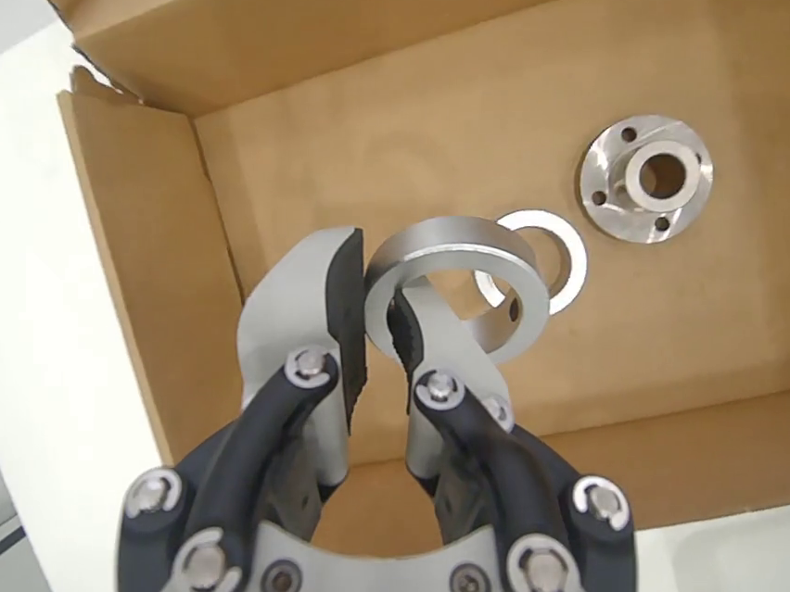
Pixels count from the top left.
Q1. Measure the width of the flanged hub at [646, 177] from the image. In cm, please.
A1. Approx. 5.8 centimetres

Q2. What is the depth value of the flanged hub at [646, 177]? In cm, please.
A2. Approx. 19.4 centimetres

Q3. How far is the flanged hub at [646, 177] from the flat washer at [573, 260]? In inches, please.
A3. Approx. 2.0 inches

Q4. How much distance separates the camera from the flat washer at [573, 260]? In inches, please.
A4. Approx. 7.6 inches

